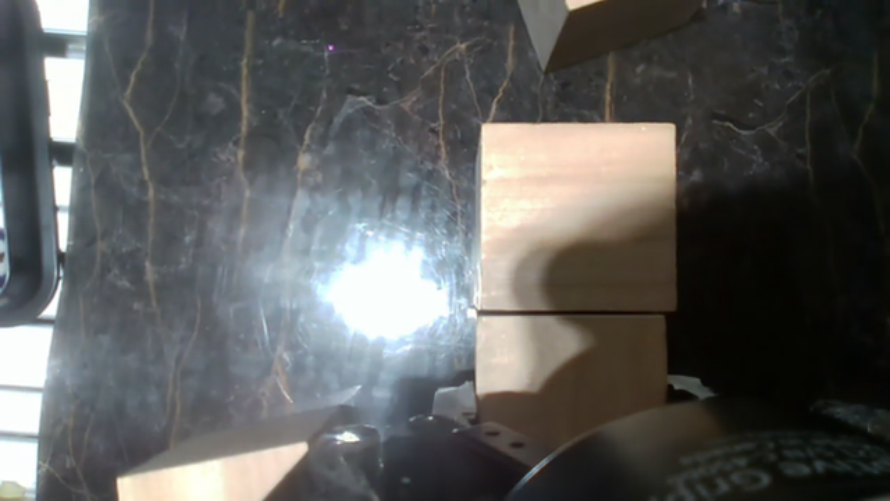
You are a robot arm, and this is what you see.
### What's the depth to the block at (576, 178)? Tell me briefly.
From the viewpoint of this photo, the block at (576, 178) is 19.6 cm away.

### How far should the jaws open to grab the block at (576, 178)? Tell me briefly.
Edge to edge, the block at (576, 178) spans 6.0 cm.

